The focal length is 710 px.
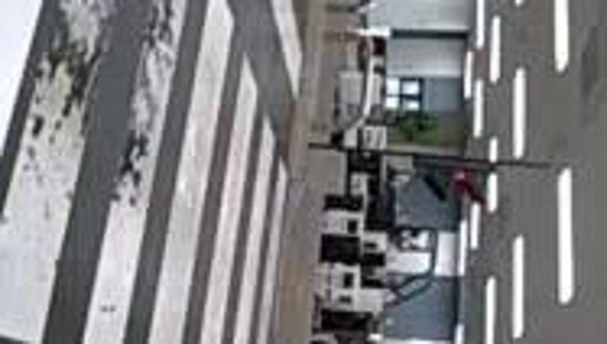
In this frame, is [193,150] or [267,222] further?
[267,222]

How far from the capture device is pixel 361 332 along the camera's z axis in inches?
394.91

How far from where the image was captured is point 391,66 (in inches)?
436.57

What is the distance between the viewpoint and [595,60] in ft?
20.489

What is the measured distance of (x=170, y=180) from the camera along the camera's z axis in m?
3.370

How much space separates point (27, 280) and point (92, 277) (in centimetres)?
47.6

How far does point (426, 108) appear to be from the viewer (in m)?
11.052

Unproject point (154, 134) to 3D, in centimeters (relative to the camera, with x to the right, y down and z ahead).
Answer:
(-67.2, -16.7, 312.3)

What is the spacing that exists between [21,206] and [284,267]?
16.867 feet

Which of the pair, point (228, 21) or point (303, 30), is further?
point (303, 30)

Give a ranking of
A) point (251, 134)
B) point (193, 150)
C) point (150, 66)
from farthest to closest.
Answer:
1. point (251, 134)
2. point (193, 150)
3. point (150, 66)

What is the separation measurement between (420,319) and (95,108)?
405.50 inches

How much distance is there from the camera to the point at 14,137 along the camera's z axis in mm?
1968

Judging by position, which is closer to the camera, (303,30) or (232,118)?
(232,118)

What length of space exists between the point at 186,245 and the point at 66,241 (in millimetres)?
1380

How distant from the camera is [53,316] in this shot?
7.455 ft

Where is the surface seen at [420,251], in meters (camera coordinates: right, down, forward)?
(1.945, 1.344, 12.047)

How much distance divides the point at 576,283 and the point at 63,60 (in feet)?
17.576

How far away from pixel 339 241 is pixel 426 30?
348.0 centimetres

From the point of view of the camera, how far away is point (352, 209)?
9.658 metres

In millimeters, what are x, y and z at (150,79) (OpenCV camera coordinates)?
(-663, -401, 3018)

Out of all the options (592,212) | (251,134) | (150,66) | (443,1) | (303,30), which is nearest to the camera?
(150,66)

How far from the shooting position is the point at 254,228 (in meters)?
5.527
